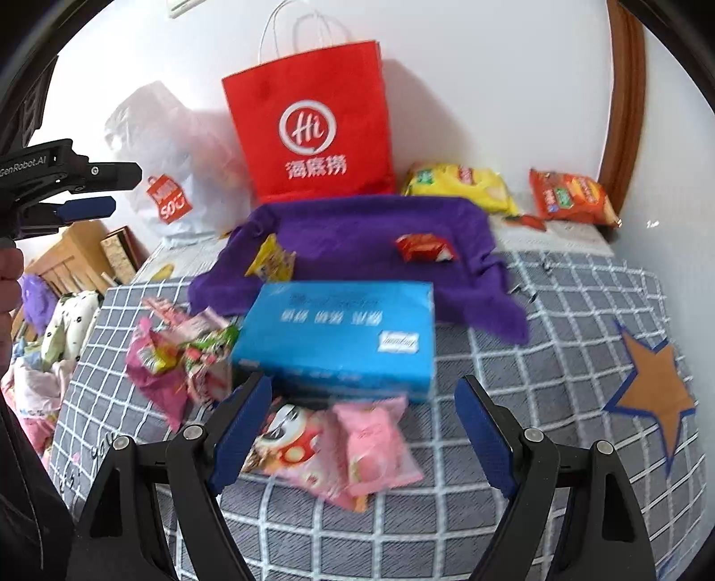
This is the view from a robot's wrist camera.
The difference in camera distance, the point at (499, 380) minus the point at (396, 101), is -15.8 centimeters.
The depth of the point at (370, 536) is 13.7 centimeters.
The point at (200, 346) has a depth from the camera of 21.7 centimeters.
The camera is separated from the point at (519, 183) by 44.3 centimeters.
